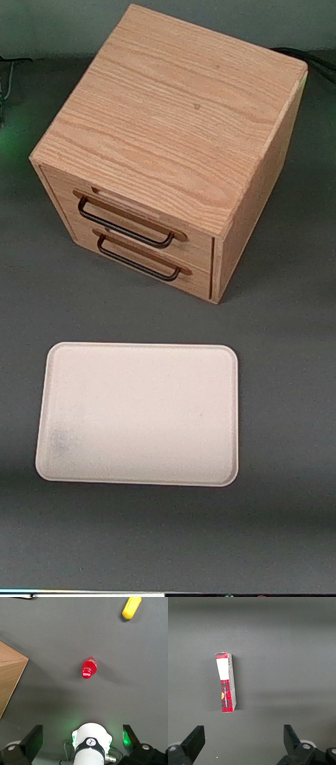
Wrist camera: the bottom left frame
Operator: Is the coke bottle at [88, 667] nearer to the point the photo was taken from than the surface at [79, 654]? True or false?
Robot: True.
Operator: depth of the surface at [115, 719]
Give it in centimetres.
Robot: About 60.7 centimetres.
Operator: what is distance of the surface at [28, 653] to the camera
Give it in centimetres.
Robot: About 56.0 centimetres.
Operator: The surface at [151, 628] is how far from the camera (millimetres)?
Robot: About 481 millimetres.
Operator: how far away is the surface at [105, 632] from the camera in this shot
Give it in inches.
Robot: About 19.8 inches.
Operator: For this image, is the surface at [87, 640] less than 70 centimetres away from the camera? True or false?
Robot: True.
